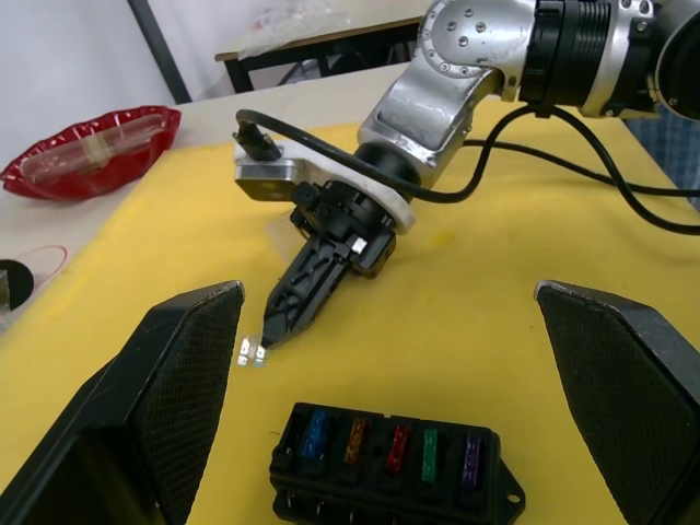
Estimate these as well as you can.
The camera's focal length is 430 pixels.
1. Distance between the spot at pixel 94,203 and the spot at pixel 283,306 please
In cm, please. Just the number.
38.9
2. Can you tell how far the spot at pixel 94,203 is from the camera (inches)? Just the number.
20.6
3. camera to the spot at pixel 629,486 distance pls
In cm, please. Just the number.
6.9
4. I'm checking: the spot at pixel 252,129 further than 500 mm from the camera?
no
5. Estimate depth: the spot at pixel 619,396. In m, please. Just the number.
0.071
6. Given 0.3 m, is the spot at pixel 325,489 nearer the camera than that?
yes
